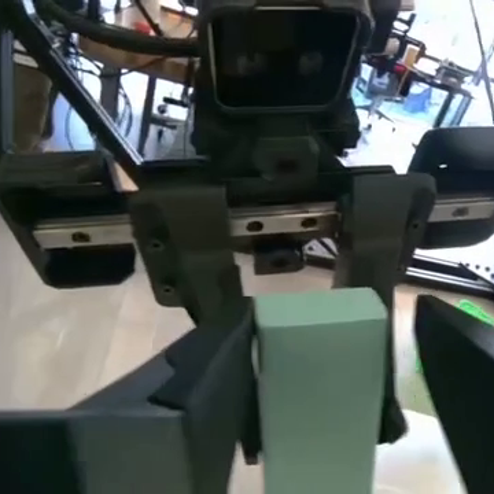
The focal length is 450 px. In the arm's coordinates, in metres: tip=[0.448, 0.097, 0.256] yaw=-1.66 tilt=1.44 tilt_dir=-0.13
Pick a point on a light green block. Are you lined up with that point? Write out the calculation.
Light green block: pixel (323, 330)
Where the gripper would land if lowered straight down: (346, 318)
Error right in the image ≈ -0.009 m
Error up in the image ≈ -0.016 m
Image right, in the arm's axes = (cos(yaw), sin(yaw)) = (cos(-1.66), sin(-1.66)) = (-0.089, -0.996)
Image up, in the arm's axes = (-sin(yaw), cos(yaw)) = (0.996, -0.089)
Move = error right × image right + error up × image up = -0.009 × (-0.089, -0.996) + (-0.016) × (0.996, -0.089) = (-0.015, 0.010) m
Target = tip + move = (0.448, 0.097) + (-0.015, 0.010) = (0.433, 0.107) m
Distance to move = √((-0.015)² + 0.010²) = 0.018 m
Lined up (within 0.02 m)? 0.018 < 0.02, so yes
